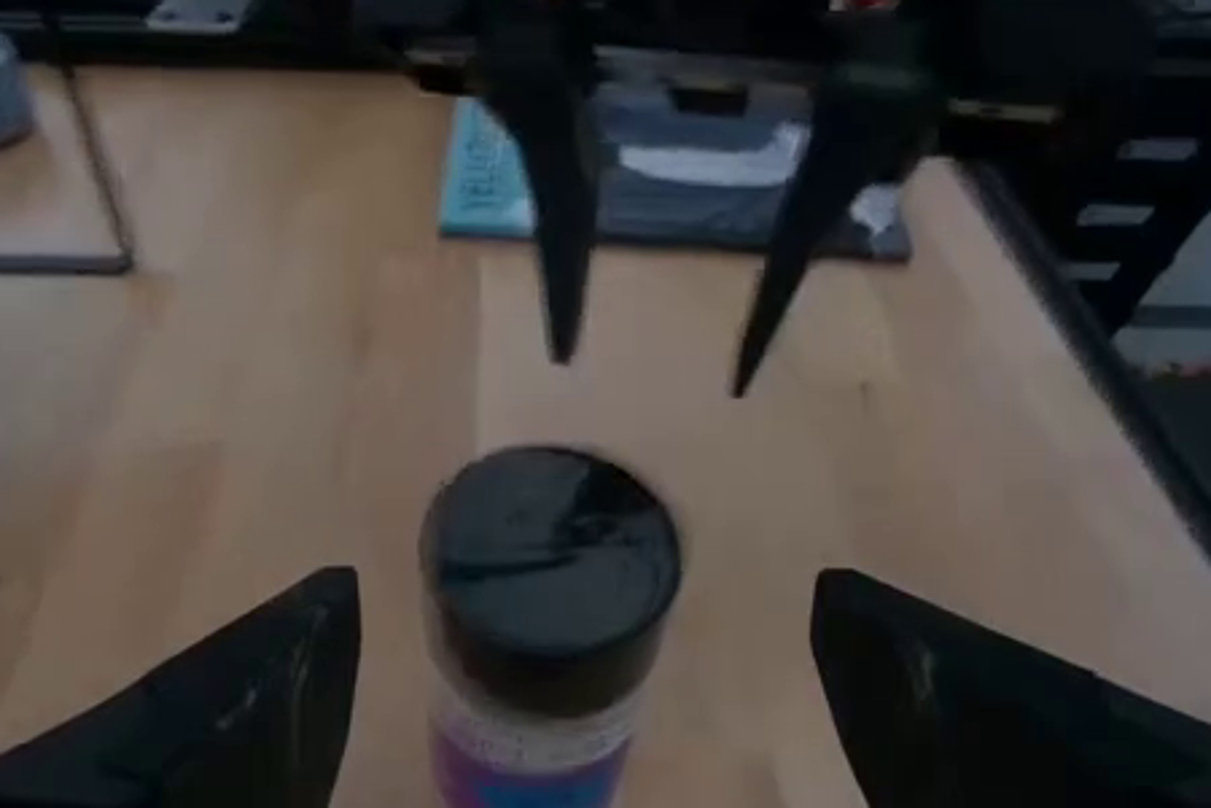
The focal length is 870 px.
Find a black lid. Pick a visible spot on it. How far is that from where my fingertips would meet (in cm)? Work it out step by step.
Where the fingertips would meet: at (593, 613), depth ~ 11.0 cm
Black lid: at (550, 542), depth ~ 14.6 cm
Ahead = object depth - fingertip depth = 14.6 - 11.0 = 3.6 cm
Right of the fingertips ~ -0.4 cm
Down from the fingertips ~ -0.5 cm
Total distance = sqrt(ahead**2 + right**2 + down**2) = sqrt(3.6**2 + (-0.4)**2 + (-0.5)**2) = 3.7 cm
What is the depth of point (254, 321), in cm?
35.3
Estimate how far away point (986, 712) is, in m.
0.074
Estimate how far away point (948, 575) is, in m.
0.281
